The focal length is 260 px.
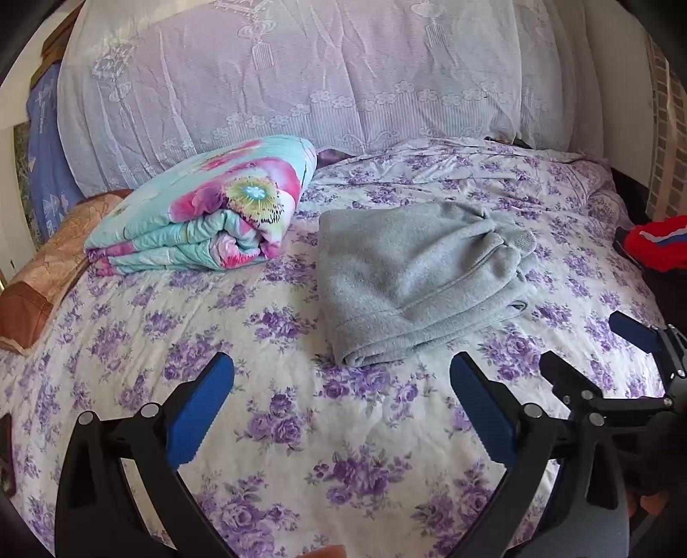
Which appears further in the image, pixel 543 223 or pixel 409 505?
pixel 543 223

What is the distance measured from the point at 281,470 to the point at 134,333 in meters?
0.25

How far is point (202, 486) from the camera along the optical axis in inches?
5.04

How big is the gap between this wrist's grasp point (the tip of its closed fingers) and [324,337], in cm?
12.9

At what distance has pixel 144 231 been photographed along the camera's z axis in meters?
0.34

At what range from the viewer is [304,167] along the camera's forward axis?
1.672ft

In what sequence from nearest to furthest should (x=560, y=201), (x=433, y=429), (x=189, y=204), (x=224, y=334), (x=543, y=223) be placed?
(x=433, y=429) < (x=224, y=334) < (x=189, y=204) < (x=543, y=223) < (x=560, y=201)

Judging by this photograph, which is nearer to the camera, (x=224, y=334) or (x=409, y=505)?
(x=409, y=505)

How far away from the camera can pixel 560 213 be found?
18.51 inches

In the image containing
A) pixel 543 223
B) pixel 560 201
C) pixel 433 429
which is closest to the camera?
pixel 433 429

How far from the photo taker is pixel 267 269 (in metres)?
0.34

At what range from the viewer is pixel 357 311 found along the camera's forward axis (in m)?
0.23

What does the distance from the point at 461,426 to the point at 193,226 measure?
399mm

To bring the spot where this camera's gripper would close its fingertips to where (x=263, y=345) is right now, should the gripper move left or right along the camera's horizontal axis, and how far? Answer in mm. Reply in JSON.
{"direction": "left", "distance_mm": 73}

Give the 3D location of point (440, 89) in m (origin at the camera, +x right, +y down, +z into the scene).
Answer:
(0.254, -0.492, 0.506)

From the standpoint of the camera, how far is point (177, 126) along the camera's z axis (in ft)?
1.79

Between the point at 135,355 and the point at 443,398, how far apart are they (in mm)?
326

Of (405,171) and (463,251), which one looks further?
(405,171)

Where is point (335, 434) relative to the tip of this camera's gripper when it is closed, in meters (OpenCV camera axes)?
(-0.004, 0.081, 0.047)

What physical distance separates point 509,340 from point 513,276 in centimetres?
6.8

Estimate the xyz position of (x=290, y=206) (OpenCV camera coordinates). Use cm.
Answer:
(-7.9, -11.9, 39.7)

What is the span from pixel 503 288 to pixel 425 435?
0.17 meters

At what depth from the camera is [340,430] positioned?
7.10 inches

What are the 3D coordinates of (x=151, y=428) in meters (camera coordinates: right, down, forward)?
(-0.055, 0.042, 0.053)

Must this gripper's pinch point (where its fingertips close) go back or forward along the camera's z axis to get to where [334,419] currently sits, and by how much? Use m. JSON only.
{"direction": "forward", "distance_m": 0.058}

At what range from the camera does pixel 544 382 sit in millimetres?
185

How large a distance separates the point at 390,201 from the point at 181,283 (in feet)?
1.39
